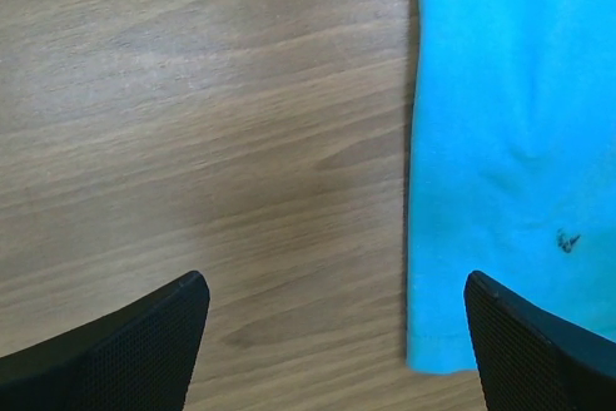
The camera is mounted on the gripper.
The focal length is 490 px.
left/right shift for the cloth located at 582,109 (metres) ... 0.113 right
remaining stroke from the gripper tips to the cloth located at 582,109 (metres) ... 0.105
